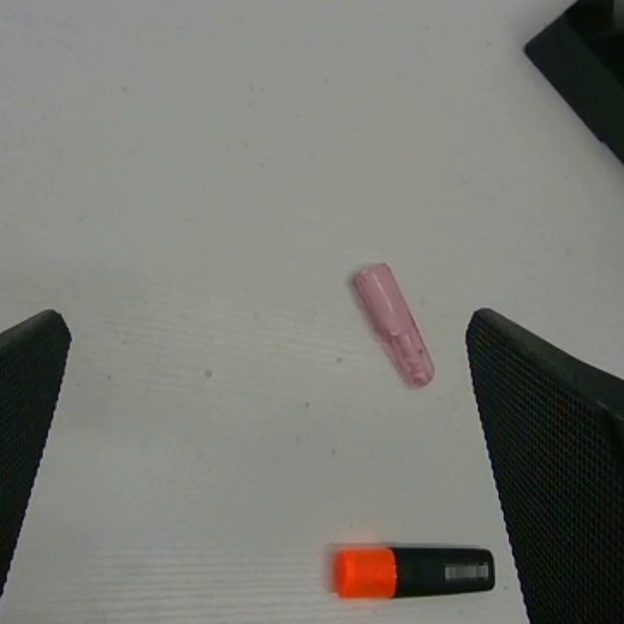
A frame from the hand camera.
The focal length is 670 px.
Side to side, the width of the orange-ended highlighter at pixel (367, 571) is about 0.026 metres.
